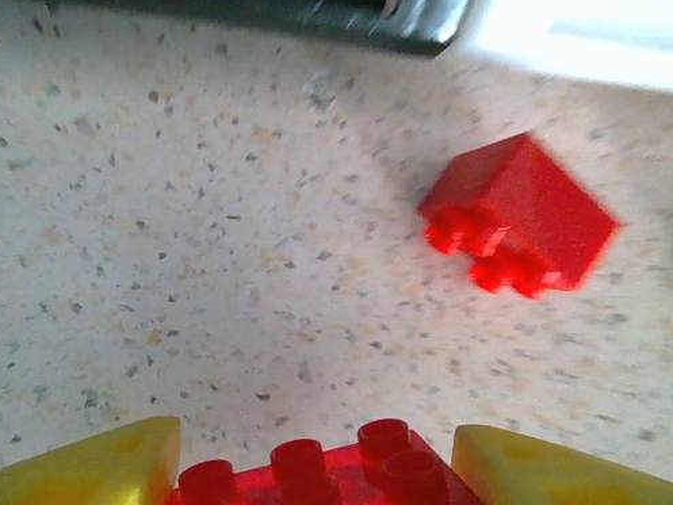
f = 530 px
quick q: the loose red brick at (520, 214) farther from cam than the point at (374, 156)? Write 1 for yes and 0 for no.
0
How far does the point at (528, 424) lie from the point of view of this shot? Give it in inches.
5.8 in
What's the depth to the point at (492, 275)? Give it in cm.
13.2 cm
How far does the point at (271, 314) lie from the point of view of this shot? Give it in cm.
12.8 cm
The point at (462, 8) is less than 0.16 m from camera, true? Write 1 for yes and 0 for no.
1
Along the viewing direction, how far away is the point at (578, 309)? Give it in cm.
15.3 cm
